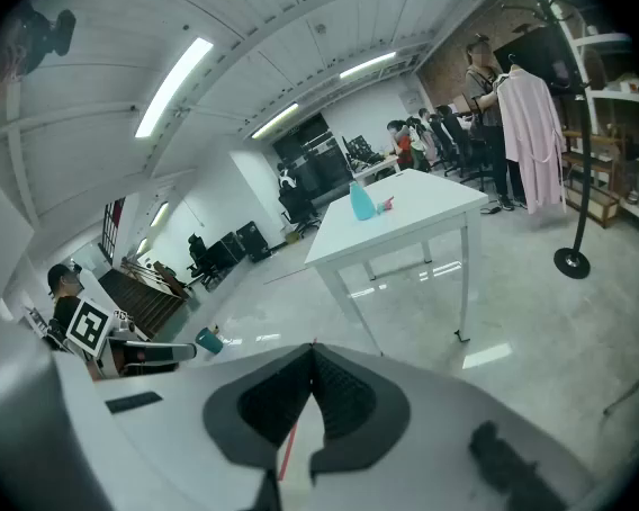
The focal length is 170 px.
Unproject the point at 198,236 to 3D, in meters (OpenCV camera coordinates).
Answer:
(-2.958, -0.481, 3.604)

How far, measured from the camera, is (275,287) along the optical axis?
7.723 ft

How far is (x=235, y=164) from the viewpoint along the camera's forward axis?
3102mm

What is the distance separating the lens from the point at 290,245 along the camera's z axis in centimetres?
366.8

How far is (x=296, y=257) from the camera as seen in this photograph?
2.929m

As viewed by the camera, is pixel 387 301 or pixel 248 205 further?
pixel 248 205

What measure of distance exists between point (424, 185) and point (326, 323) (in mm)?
1173

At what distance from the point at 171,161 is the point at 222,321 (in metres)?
3.185

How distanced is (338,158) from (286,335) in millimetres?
4981

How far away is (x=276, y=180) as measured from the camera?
4.214 m

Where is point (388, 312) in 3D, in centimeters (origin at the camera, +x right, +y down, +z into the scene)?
(49.2, 39.8, 111.8)

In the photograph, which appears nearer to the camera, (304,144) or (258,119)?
(258,119)

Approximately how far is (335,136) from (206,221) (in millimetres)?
4208

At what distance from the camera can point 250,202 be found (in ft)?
11.373

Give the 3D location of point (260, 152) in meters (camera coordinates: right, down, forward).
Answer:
(-1.546, -2.758, 3.997)

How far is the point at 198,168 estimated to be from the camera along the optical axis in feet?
10.359

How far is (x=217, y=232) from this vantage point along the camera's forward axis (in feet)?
12.750

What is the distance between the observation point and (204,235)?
12.927 ft

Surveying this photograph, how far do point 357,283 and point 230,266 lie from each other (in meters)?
3.371

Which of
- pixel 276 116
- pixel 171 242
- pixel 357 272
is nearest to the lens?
pixel 357 272

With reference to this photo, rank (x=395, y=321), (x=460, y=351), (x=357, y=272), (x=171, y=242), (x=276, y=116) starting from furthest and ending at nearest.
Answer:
(x=171, y=242) → (x=276, y=116) → (x=357, y=272) → (x=395, y=321) → (x=460, y=351)

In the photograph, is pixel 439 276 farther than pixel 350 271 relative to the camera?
No

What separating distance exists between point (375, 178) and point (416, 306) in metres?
2.134
